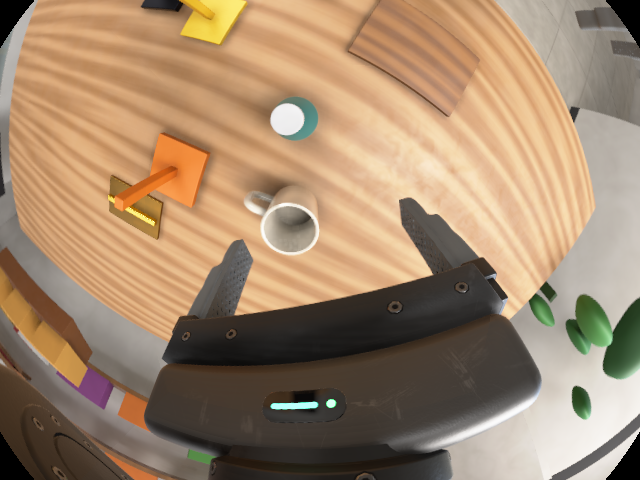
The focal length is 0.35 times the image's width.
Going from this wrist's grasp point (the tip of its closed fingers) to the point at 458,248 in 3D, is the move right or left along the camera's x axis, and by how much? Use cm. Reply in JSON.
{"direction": "right", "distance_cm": 5.9}

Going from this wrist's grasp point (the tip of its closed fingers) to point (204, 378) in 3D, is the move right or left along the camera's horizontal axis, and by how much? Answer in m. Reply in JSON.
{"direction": "left", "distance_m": 0.034}

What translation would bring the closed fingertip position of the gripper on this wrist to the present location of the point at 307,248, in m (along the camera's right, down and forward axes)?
(-0.018, 0.017, 0.147)

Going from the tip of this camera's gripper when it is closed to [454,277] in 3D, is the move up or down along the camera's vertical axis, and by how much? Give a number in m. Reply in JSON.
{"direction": "down", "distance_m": 0.017}

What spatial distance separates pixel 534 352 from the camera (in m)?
0.766

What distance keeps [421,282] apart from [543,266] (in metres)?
0.781

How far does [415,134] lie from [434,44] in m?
0.153

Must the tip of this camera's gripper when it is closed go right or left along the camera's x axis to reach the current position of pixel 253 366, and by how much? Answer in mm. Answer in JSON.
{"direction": "left", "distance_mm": 19}

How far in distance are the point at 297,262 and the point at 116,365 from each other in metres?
2.081

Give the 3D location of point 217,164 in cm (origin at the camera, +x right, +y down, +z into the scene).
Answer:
(-16.1, -11.9, 31.5)

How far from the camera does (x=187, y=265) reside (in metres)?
0.418

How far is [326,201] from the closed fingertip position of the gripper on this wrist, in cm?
20.8

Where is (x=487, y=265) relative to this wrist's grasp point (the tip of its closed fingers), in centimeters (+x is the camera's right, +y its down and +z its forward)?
(6.4, 1.6, -8.3)

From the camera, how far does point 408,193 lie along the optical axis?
1.135ft

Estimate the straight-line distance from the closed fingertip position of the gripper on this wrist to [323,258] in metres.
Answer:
0.261

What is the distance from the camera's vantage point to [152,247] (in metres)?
0.394

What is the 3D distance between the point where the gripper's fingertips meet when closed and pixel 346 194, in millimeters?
210

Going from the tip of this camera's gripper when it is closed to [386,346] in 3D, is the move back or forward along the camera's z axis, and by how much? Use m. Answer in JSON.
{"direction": "back", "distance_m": 0.103}

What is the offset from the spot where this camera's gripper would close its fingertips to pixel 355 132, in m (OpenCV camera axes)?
(0.050, -0.149, 0.144)

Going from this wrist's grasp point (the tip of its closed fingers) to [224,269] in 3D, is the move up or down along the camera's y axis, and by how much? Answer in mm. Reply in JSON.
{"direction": "down", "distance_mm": 23}
